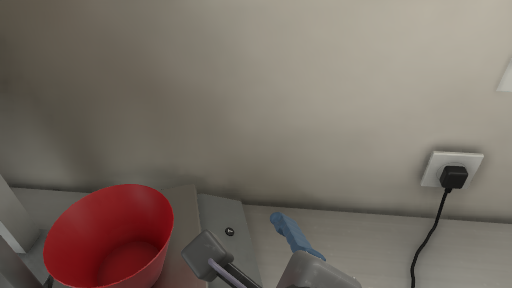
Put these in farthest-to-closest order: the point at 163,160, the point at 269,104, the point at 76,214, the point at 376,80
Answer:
1. the point at 163,160
2. the point at 269,104
3. the point at 376,80
4. the point at 76,214

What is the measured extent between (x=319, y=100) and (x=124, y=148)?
0.41 metres

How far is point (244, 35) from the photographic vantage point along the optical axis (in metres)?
0.53

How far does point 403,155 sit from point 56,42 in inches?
24.96

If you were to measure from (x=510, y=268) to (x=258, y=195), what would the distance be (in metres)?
0.49

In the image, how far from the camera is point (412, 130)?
603 mm

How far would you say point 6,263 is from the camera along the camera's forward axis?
1.488 feet

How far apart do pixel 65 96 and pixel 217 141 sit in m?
0.29

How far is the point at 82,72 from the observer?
0.61 metres

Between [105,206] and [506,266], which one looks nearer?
[105,206]

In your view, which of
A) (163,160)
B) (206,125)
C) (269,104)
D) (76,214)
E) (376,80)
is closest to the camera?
(76,214)

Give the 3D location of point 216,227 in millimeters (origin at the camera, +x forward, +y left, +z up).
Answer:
(629, 71, -151)

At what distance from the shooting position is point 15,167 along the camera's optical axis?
796mm

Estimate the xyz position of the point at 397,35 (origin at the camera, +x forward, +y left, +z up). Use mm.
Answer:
(502, -204, 156)

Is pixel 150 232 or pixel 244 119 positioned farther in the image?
pixel 244 119

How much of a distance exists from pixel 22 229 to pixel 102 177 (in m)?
0.18

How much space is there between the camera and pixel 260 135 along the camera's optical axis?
0.65 m

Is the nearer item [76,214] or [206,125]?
[76,214]

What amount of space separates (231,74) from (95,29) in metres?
0.23

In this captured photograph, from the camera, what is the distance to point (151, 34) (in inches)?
21.50

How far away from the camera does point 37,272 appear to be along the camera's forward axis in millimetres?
647

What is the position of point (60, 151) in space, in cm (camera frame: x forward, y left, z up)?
(74.4, 41.8, -1.6)

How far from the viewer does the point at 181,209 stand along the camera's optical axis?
0.63m
